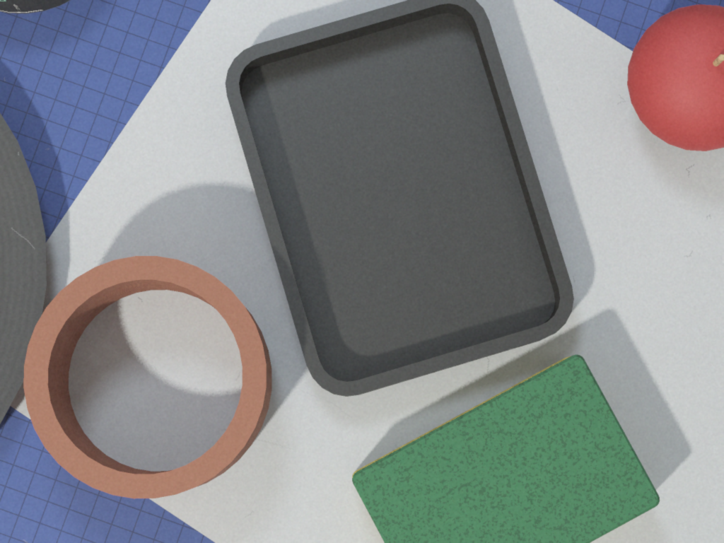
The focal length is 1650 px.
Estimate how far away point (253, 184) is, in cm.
67.9
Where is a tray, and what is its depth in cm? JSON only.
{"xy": [398, 194], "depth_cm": 69.5}
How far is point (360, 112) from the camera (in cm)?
69.8
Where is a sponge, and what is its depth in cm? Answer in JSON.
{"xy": [514, 469], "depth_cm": 65.7}
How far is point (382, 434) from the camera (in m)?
0.688
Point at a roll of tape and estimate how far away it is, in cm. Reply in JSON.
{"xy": [61, 346], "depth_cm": 65.9}
